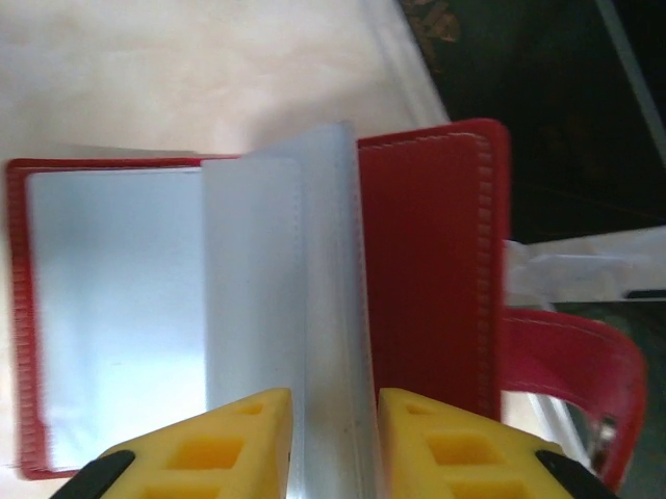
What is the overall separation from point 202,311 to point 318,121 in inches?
2.78

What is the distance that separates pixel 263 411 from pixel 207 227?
6.7cm

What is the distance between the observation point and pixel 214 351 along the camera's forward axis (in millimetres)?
124

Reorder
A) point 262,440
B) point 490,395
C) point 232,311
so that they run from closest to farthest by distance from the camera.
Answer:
point 262,440
point 490,395
point 232,311

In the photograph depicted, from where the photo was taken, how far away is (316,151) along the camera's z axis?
100mm

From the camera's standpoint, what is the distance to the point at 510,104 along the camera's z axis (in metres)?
0.097

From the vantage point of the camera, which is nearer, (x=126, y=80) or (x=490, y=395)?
(x=490, y=395)

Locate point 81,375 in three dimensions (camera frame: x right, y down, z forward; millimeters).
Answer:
(-82, 40, 132)

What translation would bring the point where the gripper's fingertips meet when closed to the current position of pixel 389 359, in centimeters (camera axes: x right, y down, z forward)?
(1.4, -0.8, 1.4)

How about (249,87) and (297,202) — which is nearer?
(297,202)

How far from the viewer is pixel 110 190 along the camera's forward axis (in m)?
0.129

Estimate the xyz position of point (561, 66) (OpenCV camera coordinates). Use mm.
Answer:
(47, -39, 83)

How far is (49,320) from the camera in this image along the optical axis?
5.16 inches

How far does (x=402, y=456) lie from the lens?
6.6cm

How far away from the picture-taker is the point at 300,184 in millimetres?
103

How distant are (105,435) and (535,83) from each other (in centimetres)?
16.1

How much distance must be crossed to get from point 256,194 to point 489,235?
61 millimetres

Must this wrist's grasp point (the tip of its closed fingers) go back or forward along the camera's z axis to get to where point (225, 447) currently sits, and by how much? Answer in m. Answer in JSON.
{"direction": "back", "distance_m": 0.023}

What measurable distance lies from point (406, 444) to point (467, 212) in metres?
0.055

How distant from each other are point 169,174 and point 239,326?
0.180 feet

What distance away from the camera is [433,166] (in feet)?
0.335

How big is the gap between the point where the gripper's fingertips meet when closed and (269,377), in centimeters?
2.4

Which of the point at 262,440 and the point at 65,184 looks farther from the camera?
the point at 65,184

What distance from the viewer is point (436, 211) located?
0.102 m

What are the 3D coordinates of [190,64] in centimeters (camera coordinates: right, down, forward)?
(-4.6, -6.2, 13.2)

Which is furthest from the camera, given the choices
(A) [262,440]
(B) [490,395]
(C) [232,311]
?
(C) [232,311]

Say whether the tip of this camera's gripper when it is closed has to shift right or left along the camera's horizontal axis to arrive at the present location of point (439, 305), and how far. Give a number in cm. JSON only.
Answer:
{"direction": "right", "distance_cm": 2.6}
